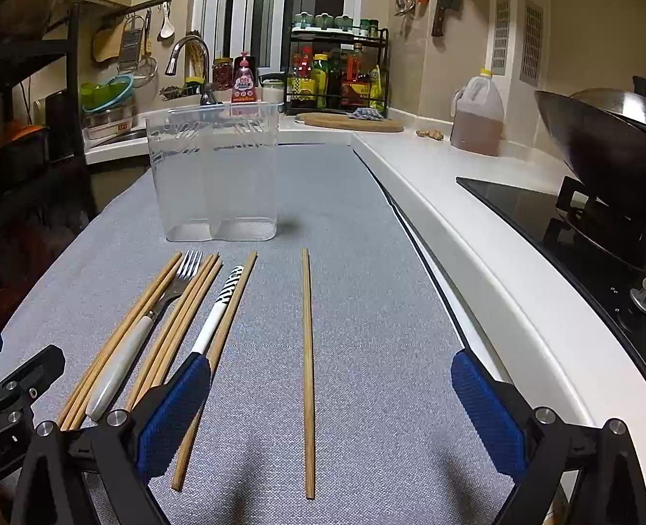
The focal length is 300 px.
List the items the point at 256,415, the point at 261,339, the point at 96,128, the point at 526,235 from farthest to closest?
the point at 96,128
the point at 526,235
the point at 261,339
the point at 256,415

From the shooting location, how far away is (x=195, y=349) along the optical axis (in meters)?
0.199

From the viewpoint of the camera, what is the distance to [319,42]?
0.985 meters

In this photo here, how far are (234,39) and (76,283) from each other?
1.354 meters

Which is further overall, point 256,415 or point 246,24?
point 246,24

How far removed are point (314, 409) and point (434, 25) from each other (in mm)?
994

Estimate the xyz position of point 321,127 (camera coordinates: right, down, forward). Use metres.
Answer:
(-0.007, -0.388, 0.800)

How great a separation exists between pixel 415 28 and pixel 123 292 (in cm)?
106.7

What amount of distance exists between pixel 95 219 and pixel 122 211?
5.2cm

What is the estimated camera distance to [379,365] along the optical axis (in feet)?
0.661

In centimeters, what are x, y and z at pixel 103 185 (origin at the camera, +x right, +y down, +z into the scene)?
(-69.2, -24.7, 73.3)

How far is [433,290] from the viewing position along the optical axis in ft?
0.898

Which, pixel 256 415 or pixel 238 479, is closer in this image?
pixel 238 479

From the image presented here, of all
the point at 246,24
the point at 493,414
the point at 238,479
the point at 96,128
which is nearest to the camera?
the point at 493,414

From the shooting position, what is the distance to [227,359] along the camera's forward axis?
7.87 inches

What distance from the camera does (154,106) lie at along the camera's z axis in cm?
109.7

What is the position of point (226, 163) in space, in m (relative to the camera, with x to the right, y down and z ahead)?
(-0.103, -0.105, 0.296)

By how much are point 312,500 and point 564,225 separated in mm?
426

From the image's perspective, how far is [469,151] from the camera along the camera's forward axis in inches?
27.78

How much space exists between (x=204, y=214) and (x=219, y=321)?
0.494 ft

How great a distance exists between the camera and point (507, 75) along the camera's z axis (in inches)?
24.84

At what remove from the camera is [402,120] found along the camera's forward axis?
0.925 m
